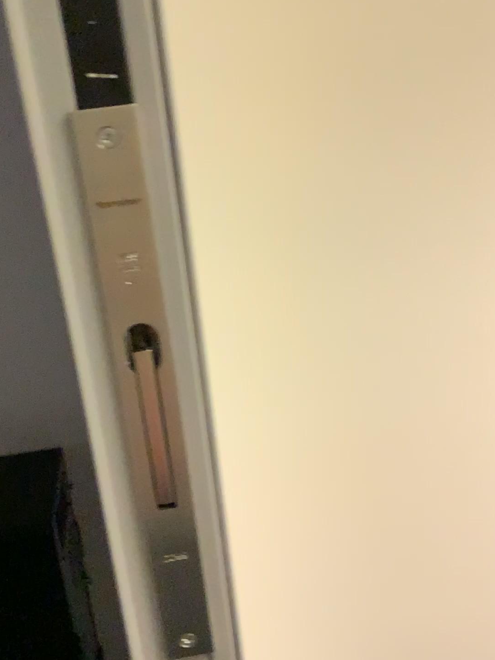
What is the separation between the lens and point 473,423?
4.73 ft

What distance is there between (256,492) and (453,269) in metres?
0.55

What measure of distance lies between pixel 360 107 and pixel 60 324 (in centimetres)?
60

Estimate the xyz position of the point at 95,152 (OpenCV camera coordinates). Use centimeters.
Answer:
(-7, -8, 33)

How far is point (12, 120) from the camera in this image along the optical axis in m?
1.08

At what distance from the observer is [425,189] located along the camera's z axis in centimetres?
124

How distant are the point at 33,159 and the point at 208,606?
491mm

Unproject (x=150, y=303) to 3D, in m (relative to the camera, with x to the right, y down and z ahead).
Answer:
(-0.05, -0.01, 0.37)

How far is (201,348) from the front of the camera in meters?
0.45

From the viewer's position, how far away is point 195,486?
415 millimetres

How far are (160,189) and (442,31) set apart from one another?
0.95 m

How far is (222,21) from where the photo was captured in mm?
1075

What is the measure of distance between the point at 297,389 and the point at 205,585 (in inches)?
36.3

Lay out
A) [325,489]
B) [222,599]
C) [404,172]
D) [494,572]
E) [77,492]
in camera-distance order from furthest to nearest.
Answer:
1. [494,572]
2. [325,489]
3. [77,492]
4. [404,172]
5. [222,599]

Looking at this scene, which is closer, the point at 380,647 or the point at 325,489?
the point at 325,489

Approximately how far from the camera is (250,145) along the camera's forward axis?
3.79 ft

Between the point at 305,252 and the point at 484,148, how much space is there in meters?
0.34

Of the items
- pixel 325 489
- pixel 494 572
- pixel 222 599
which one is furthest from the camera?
pixel 494 572

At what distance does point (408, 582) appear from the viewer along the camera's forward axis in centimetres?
157

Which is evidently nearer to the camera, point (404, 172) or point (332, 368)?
point (404, 172)

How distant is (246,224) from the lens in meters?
1.21

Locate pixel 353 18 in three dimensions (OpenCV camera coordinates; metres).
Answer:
(0.16, -0.48, 1.10)
